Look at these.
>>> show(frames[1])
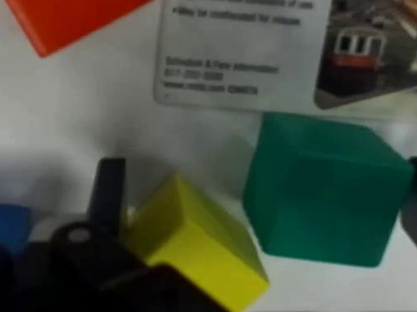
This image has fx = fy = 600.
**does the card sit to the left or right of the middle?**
right

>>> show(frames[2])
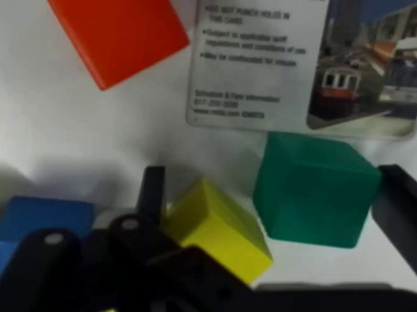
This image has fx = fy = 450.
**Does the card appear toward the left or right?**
right

